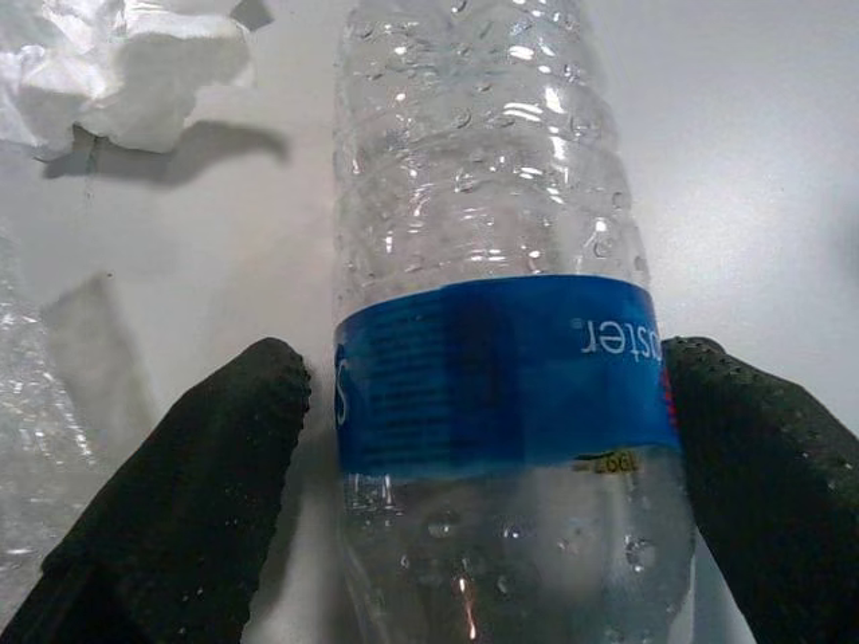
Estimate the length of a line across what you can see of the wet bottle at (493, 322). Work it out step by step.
Actual size ≈ 4.8 cm
Endpoints: (340, 322), (654, 322)
Apparent size = 654 − 340 = 314 px
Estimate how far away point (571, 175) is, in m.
0.088
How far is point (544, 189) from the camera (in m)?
0.085
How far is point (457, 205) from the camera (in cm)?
8.7
